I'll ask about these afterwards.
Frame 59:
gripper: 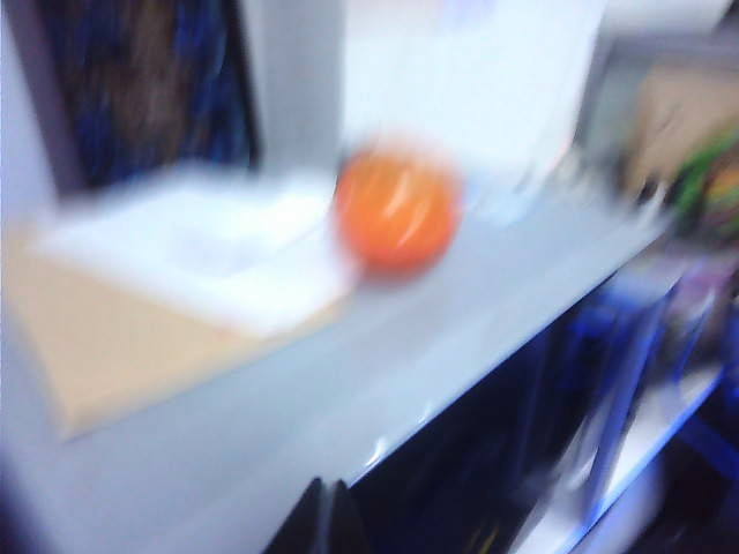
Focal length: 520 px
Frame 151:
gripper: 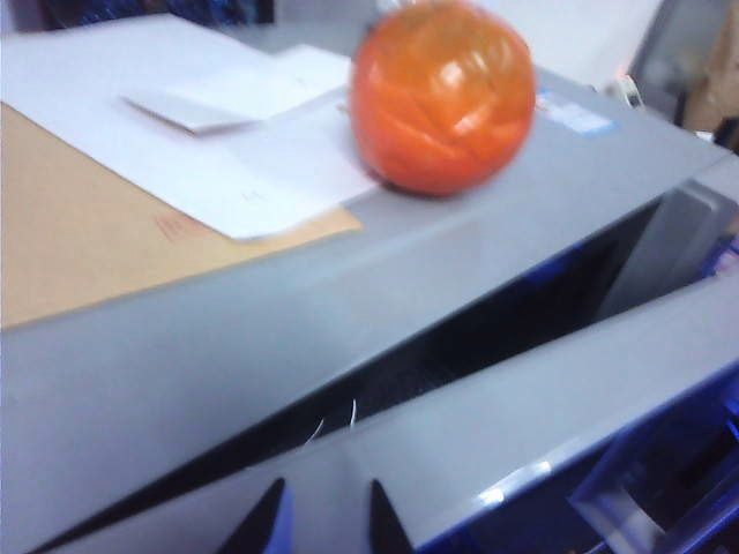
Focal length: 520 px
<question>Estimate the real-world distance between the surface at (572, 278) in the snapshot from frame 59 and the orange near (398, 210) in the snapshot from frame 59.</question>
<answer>11.7 cm</answer>
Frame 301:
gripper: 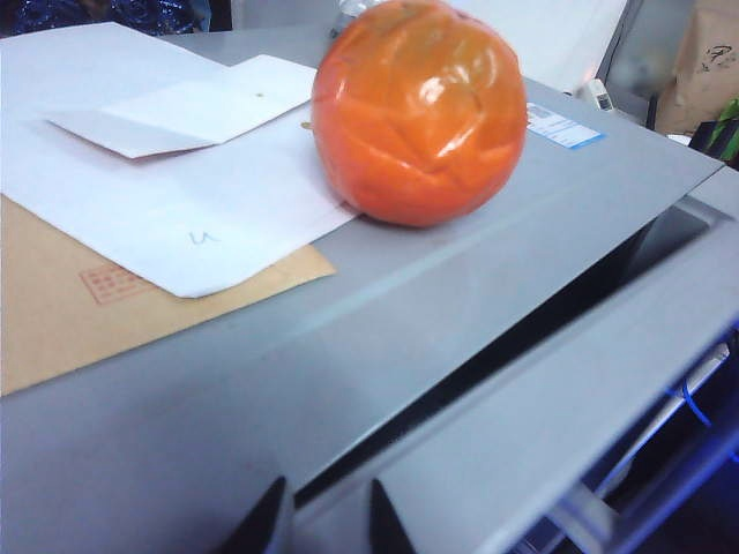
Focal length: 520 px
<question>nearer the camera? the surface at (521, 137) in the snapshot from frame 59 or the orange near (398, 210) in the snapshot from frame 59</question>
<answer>the orange near (398, 210) in the snapshot from frame 59</answer>
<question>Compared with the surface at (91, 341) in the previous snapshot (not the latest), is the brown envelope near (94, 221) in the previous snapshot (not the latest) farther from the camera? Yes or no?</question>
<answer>yes</answer>
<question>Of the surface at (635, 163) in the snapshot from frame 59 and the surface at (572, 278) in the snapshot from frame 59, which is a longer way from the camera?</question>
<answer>the surface at (635, 163) in the snapshot from frame 59</answer>
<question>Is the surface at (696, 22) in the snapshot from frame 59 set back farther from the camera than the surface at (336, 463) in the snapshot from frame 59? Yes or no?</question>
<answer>yes</answer>
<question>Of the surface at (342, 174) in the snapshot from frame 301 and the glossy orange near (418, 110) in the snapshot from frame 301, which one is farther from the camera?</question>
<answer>the surface at (342, 174) in the snapshot from frame 301</answer>
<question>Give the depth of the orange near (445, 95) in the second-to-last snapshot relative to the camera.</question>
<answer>18.2 cm</answer>
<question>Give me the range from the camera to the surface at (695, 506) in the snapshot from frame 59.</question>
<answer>74.9 cm</answer>
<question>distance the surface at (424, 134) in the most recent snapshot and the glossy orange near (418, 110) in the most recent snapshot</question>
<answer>0.7 cm</answer>
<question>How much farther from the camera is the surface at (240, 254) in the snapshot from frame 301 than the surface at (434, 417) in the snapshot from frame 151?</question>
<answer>3.9 cm</answer>
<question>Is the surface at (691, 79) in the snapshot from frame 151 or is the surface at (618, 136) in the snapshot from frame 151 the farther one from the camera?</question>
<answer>the surface at (691, 79) in the snapshot from frame 151</answer>
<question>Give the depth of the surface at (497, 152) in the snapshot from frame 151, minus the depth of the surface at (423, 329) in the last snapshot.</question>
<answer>4.0 cm</answer>
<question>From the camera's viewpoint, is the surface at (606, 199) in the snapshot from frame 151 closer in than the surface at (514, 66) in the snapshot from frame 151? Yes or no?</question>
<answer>no</answer>
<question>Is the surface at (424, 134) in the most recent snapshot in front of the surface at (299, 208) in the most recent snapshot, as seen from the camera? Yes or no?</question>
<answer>yes</answer>
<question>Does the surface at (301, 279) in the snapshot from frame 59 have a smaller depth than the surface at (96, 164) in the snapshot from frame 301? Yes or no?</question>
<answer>no</answer>
